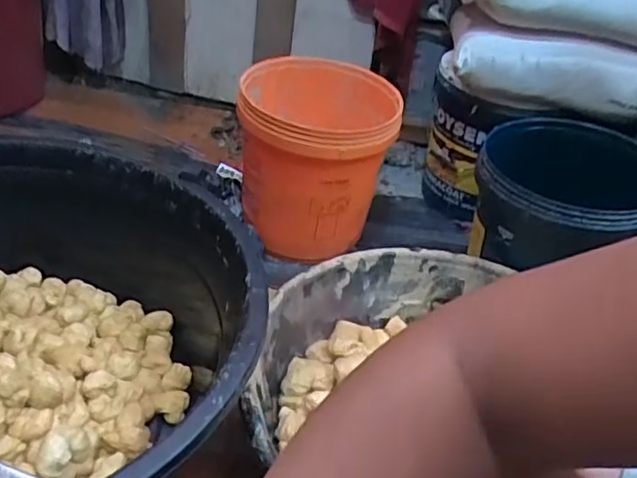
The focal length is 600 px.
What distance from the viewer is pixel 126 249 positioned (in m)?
1.075

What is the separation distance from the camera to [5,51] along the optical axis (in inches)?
59.93

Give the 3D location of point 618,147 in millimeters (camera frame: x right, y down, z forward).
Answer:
(529, -162, 1057)

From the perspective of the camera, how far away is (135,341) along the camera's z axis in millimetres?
938

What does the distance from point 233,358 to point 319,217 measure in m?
0.517

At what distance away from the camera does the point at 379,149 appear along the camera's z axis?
3.404ft

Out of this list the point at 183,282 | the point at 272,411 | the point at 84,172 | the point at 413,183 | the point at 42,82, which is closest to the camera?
the point at 272,411

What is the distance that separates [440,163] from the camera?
130.8 centimetres

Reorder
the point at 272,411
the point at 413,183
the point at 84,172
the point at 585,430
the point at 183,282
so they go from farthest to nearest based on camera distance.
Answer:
1. the point at 413,183
2. the point at 183,282
3. the point at 84,172
4. the point at 272,411
5. the point at 585,430

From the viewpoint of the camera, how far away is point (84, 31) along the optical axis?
161.8 cm

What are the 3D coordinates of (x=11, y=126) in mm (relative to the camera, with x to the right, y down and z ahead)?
(-697, -257, 1365)

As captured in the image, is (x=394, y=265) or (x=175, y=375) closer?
(x=175, y=375)

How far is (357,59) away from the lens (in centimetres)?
184.3

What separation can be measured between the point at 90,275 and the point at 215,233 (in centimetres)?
35.6

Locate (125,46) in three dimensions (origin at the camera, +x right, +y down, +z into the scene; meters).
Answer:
(-0.568, -0.568, 1.765)

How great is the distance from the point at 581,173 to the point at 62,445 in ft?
2.968

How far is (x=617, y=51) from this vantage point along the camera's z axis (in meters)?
1.014

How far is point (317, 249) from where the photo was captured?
120.8cm

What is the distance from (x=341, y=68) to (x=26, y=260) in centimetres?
67.7

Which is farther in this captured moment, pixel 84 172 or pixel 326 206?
pixel 326 206

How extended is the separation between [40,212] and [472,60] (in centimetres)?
78.8

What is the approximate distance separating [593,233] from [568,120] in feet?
0.888

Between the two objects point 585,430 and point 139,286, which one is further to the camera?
point 139,286
